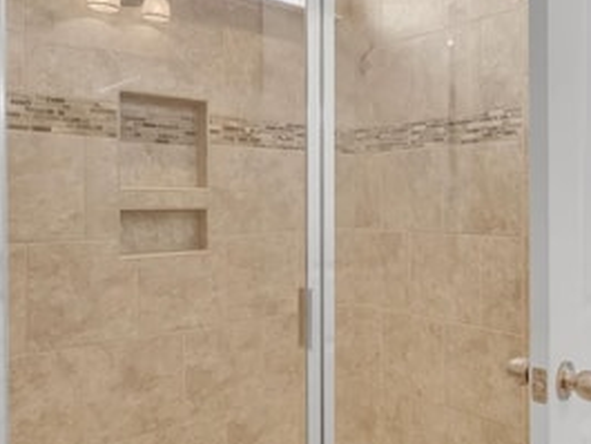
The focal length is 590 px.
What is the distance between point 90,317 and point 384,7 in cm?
127

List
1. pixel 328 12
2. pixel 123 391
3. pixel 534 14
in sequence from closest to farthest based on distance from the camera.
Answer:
pixel 534 14
pixel 328 12
pixel 123 391

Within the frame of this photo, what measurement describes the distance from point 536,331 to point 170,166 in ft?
3.89

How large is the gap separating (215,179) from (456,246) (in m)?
0.84

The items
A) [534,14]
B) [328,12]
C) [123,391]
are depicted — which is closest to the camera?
[534,14]

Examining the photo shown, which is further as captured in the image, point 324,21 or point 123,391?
point 123,391

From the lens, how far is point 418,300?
1986 millimetres

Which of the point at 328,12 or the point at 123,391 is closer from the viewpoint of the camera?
the point at 328,12

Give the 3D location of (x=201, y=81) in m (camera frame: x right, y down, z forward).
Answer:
(-0.28, -0.43, 1.79)

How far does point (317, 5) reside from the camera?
1.50 meters

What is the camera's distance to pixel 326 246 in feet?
5.05

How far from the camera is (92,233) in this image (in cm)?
170

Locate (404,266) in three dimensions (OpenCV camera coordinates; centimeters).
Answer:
(37, 15, 194)

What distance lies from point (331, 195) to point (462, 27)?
840 mm

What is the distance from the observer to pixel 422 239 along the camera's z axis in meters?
1.97

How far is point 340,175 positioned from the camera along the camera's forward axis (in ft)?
5.18

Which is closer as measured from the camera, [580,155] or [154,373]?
[580,155]

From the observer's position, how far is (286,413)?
1715 millimetres

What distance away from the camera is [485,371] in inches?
77.1

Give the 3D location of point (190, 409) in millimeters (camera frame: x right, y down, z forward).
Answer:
(-321, 585, 1904)

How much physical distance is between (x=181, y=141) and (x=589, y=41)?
1163mm

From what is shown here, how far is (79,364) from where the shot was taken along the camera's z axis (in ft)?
5.61

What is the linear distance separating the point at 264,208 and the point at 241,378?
1.80ft
